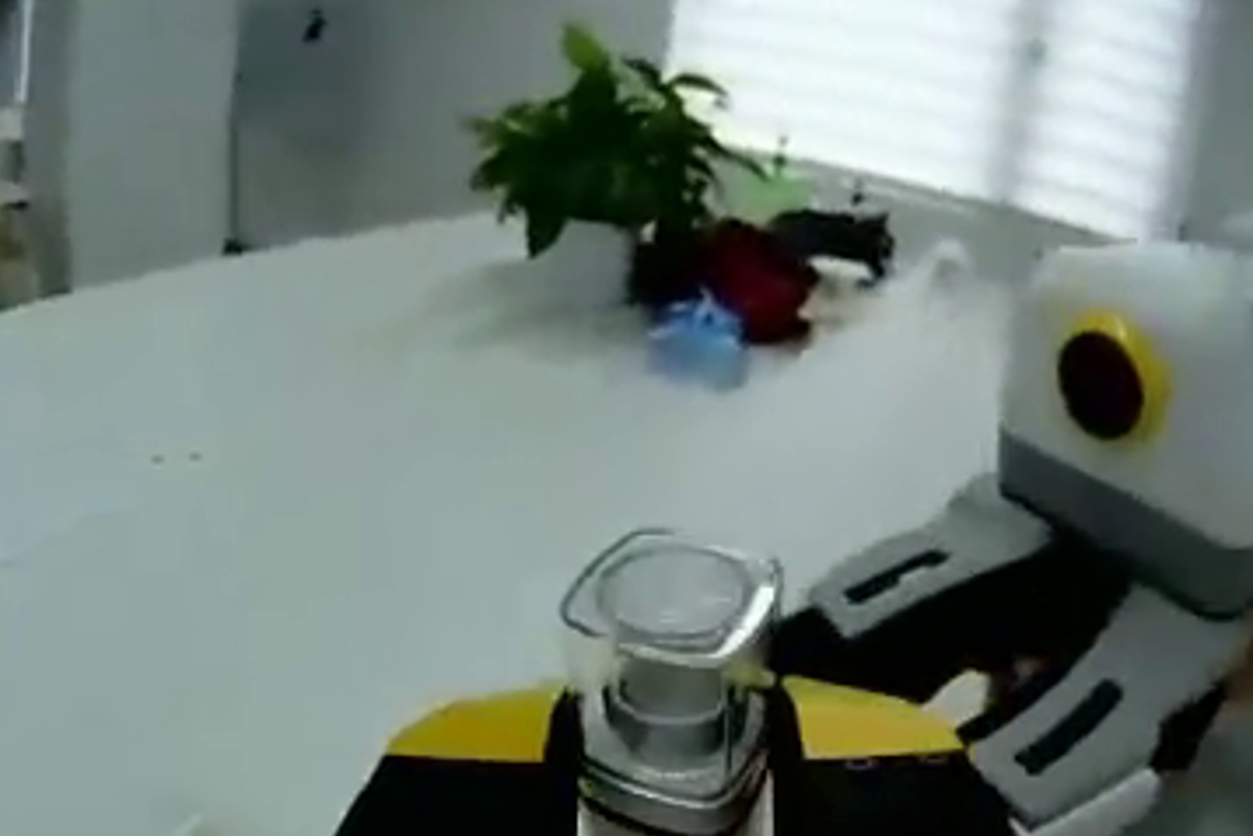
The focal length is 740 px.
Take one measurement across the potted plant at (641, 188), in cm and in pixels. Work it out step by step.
Physical size ≈ 27.8 cm
Edge pixels: (551, 98), (692, 239)
Size in the image = √((692 − 551)² + (239 − 98)²) = 199 px
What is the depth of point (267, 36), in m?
2.909
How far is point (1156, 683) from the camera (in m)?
0.107
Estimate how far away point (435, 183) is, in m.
2.778
